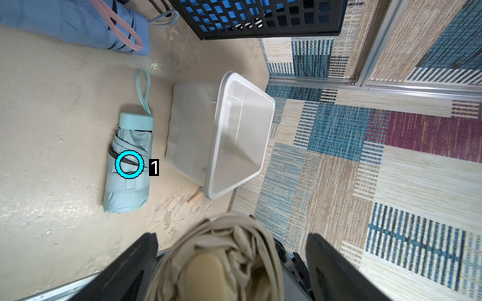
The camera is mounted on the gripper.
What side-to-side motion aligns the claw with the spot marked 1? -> 16.7 centimeters to the left.
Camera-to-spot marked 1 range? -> 27.4 centimeters.
